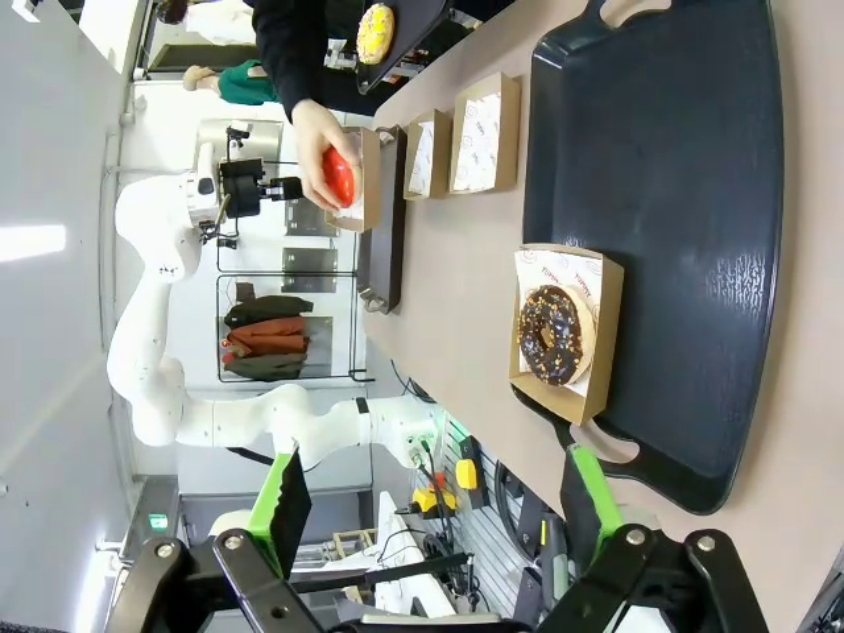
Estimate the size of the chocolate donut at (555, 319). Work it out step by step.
Real size ≈ 8.9 cm
Opposite edges: (557, 286), (557, 385)
Size in pixels = 385 - 286 = 99 px
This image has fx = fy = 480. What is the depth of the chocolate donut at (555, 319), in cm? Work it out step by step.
Depth = focal length * real size / size in pixels = 480 * 8.9 / 99 = 43.2 cm
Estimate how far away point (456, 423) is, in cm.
105.1
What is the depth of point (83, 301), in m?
2.841
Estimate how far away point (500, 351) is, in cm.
58.4
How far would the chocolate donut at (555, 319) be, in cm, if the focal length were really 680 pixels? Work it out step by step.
Depth = focal length * real size / size in pixels = 680 * 8.9 / 99 = 61.1 cm
